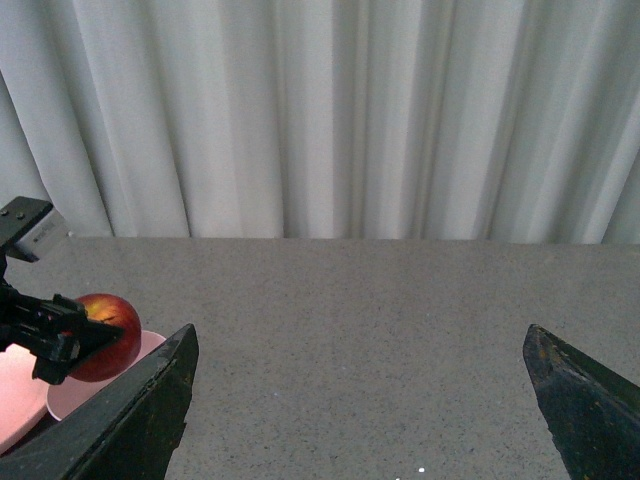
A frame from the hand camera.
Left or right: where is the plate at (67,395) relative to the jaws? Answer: left
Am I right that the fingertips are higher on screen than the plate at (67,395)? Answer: yes
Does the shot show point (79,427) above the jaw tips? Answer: no
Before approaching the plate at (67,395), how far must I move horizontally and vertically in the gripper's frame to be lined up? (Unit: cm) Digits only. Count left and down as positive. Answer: [+26.3, +26.0]
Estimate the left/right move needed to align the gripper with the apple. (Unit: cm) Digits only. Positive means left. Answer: +19.6
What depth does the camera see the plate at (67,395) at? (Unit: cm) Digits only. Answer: 39.7
